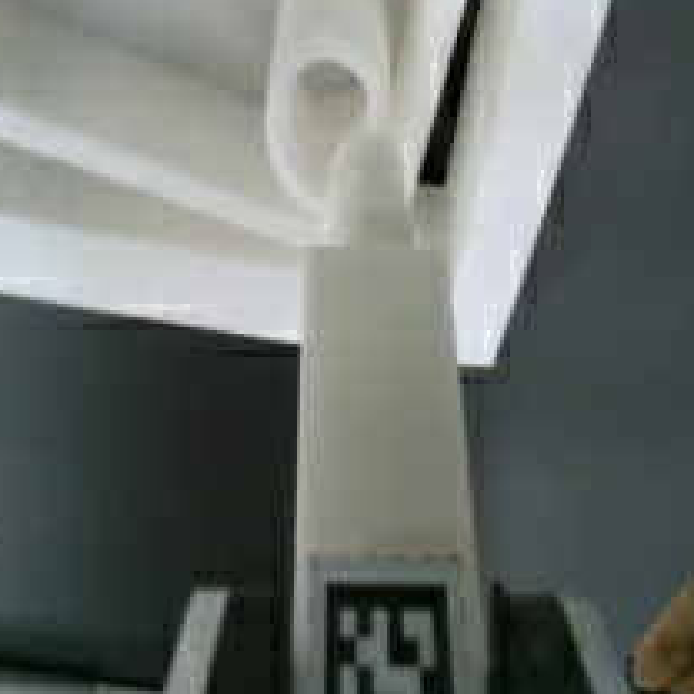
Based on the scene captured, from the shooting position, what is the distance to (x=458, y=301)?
165mm

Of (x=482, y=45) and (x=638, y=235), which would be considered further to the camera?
(x=638, y=235)

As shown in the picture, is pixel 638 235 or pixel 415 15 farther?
pixel 638 235

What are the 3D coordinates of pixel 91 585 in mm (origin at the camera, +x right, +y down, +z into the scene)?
(-157, 83, 327)

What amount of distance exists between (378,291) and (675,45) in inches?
4.93

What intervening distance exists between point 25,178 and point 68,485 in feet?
0.47

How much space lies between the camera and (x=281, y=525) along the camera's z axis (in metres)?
0.29

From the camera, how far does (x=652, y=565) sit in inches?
11.82

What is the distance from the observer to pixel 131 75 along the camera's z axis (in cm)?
15.7

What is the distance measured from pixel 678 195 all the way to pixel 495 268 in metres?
0.08

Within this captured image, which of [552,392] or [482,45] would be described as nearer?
[482,45]

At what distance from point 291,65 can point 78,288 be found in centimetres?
9.0

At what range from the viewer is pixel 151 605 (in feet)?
1.11

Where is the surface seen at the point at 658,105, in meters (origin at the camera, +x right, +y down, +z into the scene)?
(0.099, -0.043, 0.167)

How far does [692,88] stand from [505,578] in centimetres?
19.3

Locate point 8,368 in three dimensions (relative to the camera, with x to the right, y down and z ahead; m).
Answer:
(-0.149, 0.005, 0.235)

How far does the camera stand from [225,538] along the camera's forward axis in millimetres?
298

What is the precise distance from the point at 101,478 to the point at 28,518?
0.06m

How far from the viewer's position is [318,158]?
0.399 ft

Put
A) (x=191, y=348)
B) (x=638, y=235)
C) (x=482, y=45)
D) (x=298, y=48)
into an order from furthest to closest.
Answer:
(x=191, y=348)
(x=638, y=235)
(x=482, y=45)
(x=298, y=48)

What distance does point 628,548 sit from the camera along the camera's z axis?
29.2 centimetres

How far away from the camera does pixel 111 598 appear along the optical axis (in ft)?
1.10

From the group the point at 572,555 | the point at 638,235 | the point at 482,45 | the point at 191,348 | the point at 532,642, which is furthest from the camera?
the point at 572,555
